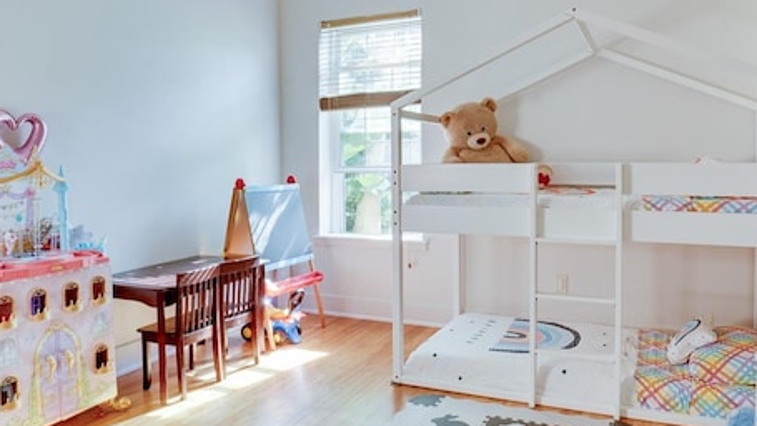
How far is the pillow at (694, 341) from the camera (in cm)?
327.0
